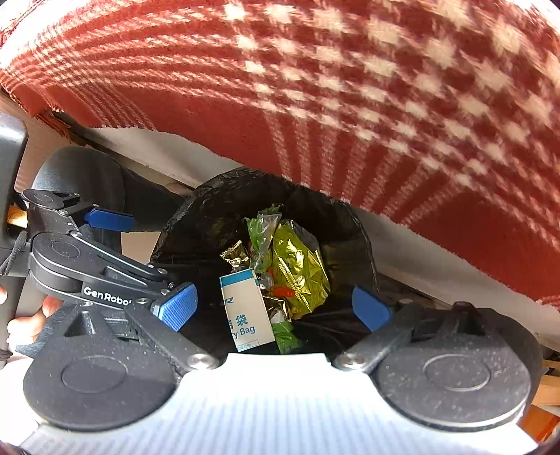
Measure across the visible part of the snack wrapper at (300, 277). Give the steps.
Physical size ~ 13.3 cm
Opposite edges: (285, 222), (310, 312)
Apparent size = sqrt((310 - 285)**2 + (312 - 222)**2) = 93 px
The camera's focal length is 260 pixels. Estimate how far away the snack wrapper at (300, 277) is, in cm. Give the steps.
Distance from the camera = focal length * physical size / apparent size = 260 * 13.3 / 93 = 37.2 cm
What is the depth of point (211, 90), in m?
0.100
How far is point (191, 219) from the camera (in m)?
0.313
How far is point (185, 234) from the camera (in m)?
0.323
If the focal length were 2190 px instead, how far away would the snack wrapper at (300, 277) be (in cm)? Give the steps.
Distance from the camera = focal length * physical size / apparent size = 2190 * 13.3 / 93 = 313.2 cm
